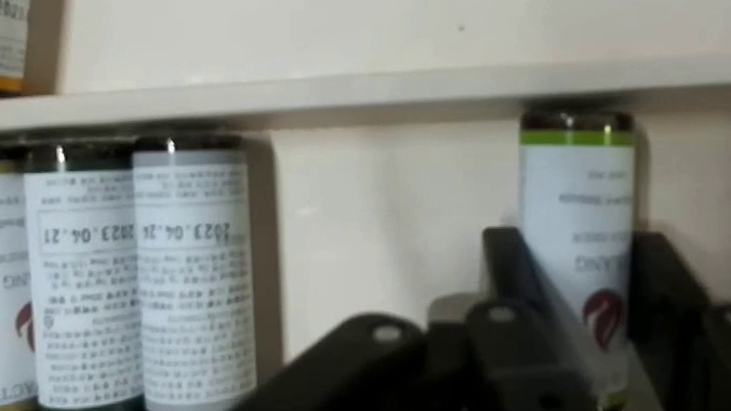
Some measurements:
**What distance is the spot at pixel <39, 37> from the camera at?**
around 7.7 in

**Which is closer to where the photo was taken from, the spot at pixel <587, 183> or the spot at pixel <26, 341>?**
the spot at pixel <587, 183>

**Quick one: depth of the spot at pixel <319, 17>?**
around 7.2 in

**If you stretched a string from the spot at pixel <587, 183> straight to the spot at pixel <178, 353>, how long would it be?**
around 3.6 in

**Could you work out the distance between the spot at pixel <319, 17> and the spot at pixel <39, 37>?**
around 2.7 in

